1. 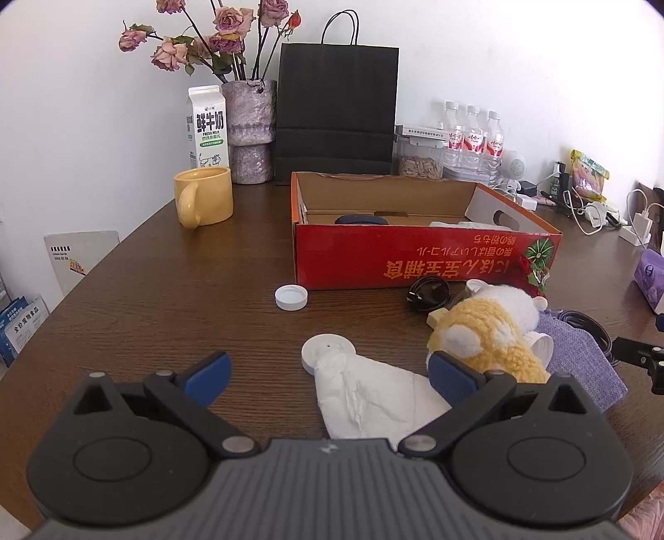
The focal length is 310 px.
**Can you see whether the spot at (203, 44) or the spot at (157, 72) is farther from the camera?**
spot at (157, 72)

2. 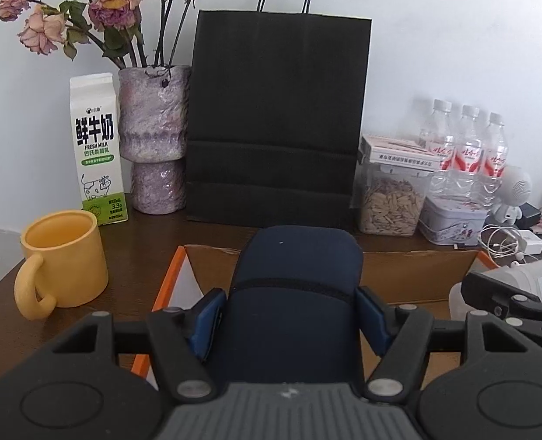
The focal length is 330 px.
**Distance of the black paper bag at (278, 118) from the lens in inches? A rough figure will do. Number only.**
18

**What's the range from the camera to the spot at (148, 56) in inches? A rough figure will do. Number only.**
19

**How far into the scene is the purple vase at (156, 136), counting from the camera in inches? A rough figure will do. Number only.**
18

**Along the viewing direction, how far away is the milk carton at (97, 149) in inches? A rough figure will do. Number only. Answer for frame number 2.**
17

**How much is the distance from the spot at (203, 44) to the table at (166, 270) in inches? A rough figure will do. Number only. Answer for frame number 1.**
21

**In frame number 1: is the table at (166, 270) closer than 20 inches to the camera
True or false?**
True.

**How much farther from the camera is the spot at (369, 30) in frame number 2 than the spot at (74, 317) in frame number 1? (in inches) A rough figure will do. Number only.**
5

